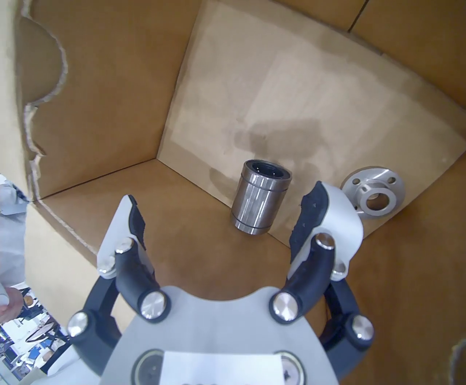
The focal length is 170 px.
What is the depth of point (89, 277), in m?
0.126
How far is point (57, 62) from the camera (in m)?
0.109
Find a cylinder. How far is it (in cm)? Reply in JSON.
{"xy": [264, 182], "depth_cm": 15.2}
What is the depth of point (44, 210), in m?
0.137
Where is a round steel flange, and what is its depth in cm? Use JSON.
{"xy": [374, 190], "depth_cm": 16.0}
